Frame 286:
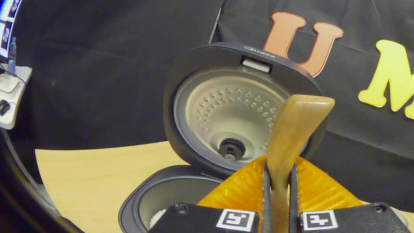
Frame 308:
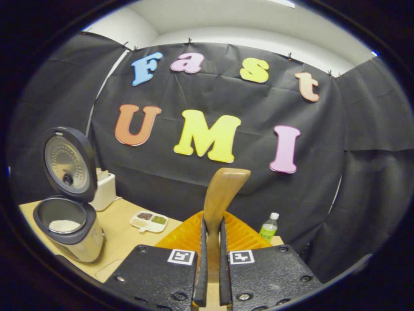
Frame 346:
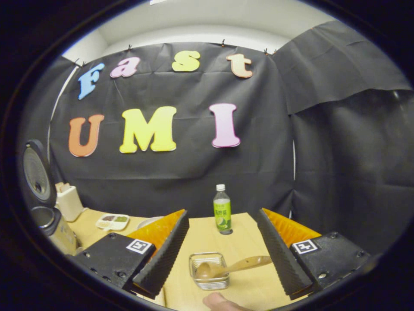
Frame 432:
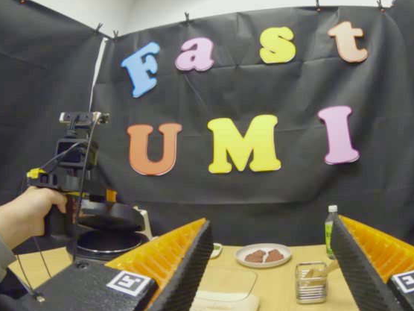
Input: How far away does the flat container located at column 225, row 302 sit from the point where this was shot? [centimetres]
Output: Around 47.8 centimeters
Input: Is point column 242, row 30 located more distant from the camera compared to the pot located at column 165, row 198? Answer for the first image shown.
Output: Yes
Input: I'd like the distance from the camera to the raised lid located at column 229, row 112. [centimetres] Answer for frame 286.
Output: Around 26.4 centimeters
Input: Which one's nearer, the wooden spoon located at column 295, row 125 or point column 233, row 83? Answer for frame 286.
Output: The wooden spoon located at column 295, row 125
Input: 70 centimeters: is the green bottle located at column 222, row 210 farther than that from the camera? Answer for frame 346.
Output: No
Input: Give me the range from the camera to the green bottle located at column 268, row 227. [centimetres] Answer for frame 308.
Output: Around 41.2 centimeters
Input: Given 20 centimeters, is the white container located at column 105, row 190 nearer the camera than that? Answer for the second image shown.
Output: No
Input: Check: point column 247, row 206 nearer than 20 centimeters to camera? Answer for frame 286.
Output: Yes
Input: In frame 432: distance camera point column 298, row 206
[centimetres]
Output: Around 100.5 centimeters
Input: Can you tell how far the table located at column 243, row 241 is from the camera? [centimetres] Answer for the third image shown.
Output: Around 38.1 centimeters
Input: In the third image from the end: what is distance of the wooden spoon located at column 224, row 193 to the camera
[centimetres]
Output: Around 10.6 centimeters
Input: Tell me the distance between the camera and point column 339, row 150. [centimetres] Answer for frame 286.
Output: Around 61.8 centimeters
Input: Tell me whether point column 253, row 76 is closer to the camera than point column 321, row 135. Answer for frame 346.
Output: No
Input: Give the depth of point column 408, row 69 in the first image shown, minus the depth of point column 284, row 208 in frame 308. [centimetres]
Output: -26.1 centimeters
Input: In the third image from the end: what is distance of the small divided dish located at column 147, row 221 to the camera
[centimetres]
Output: Around 52.8 centimeters
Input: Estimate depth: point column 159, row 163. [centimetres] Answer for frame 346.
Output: Around 74.0 centimeters
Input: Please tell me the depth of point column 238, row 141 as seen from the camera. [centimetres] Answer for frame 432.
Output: Around 115.5 centimeters
